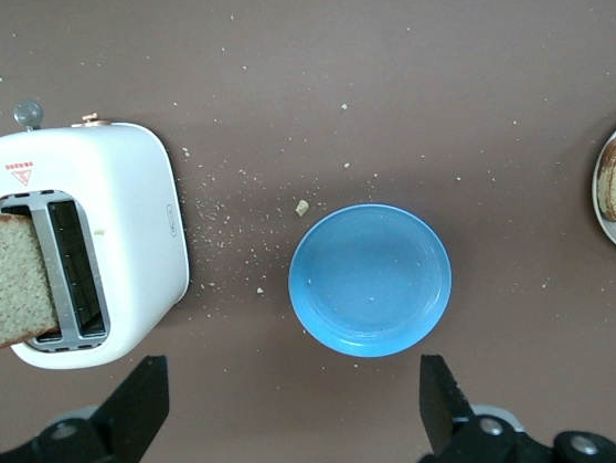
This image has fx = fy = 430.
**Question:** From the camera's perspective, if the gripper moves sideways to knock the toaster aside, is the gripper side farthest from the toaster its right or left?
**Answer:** right

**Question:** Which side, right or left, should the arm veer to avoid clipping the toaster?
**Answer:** right

